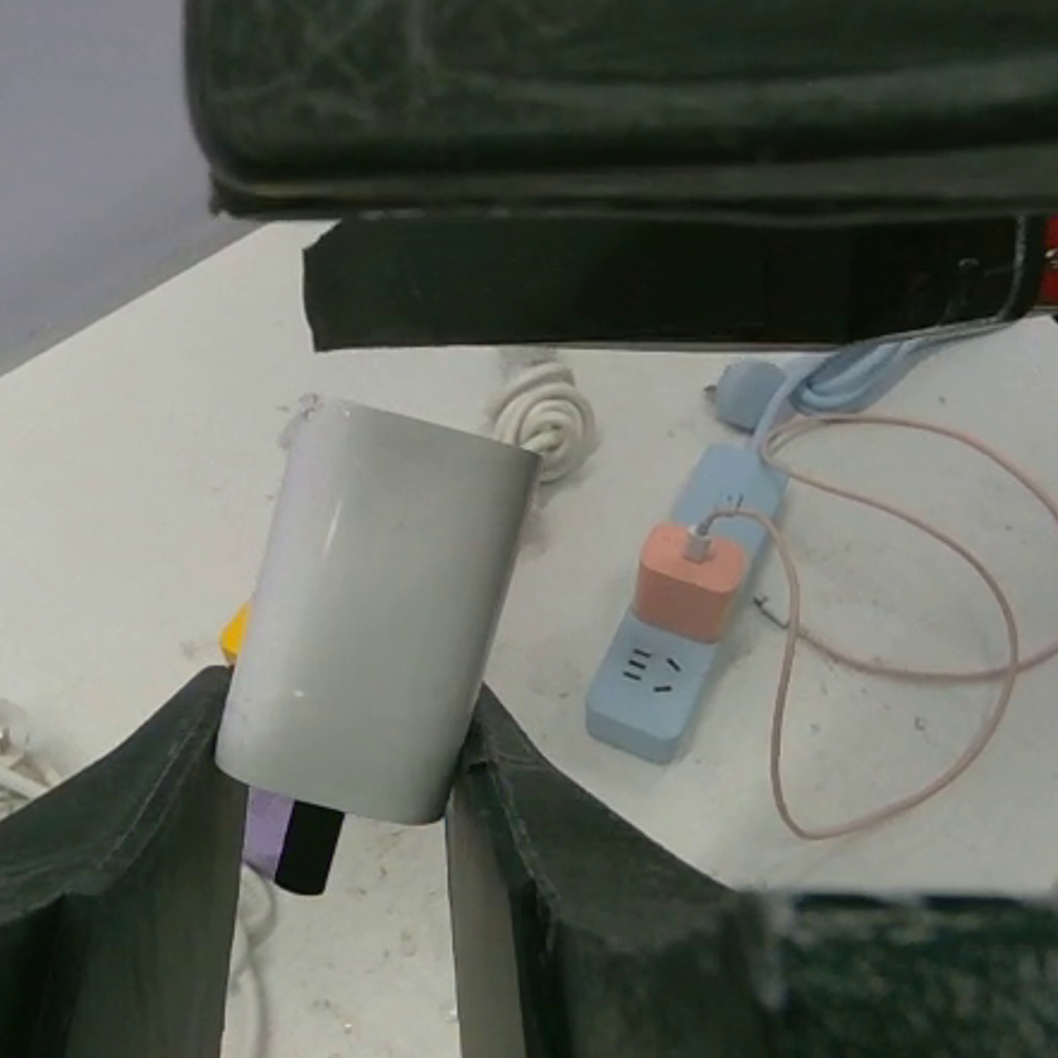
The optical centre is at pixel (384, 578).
Using the camera axes x right, y down, z forward, what are the x, y, z coordinates of the light blue power strip in inches?

(4.7, 1.7, 18.0)

Could you estimate the x, y, z coordinates of the pink plug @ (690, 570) relative to the camera? I'd like them in inches, and the axes are x right, y down, z forward.

(5.1, -0.1, 17.2)

